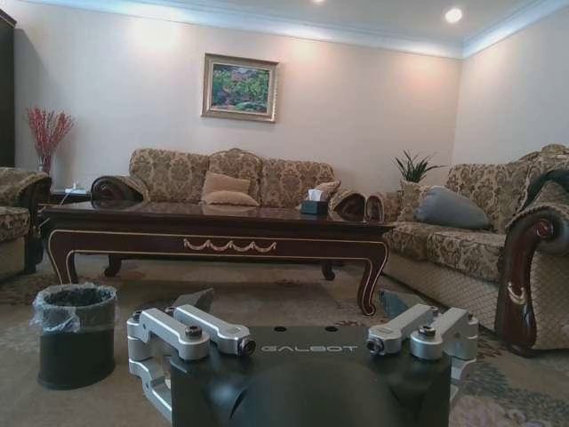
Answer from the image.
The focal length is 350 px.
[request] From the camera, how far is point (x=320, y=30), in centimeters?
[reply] 381.9
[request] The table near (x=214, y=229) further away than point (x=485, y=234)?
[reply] no
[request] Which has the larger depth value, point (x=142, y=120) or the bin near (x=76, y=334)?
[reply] point (x=142, y=120)
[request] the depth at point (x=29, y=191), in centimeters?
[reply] 214.3
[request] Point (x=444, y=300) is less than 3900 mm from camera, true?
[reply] yes
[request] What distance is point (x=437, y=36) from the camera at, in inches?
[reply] 157.5
